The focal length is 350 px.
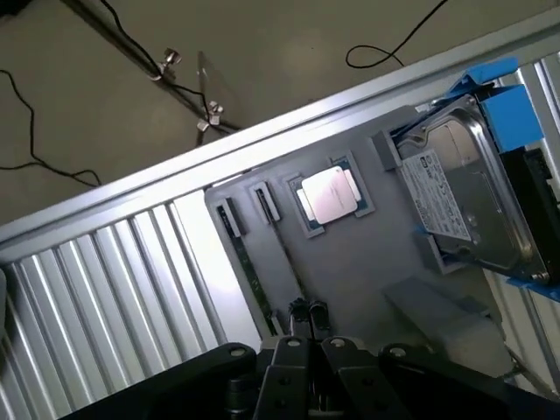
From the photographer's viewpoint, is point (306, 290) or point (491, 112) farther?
point (306, 290)

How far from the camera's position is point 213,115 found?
0.79 m

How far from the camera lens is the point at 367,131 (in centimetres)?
30.4

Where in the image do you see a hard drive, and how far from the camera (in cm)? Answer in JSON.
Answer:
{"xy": [464, 202], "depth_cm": 19.8}

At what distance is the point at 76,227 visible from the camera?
323 mm

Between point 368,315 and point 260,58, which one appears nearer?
point 368,315

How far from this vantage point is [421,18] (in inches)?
45.58

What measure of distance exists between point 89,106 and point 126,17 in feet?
1.10

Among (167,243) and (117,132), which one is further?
(117,132)

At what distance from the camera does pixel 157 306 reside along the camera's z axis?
32.2cm

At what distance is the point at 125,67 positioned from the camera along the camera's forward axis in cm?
117.7

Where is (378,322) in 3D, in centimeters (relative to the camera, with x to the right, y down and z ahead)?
(8.8, 9.7, 30.6)

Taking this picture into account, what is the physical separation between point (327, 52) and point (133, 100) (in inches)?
26.99

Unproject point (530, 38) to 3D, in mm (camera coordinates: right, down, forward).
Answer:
(226, -158, 306)

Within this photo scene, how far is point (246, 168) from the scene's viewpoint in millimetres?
316

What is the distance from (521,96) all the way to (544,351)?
0.902ft

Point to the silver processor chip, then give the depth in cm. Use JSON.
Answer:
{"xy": [329, 194], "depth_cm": 29.3}

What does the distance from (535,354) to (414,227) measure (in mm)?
165

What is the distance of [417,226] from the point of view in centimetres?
30.1
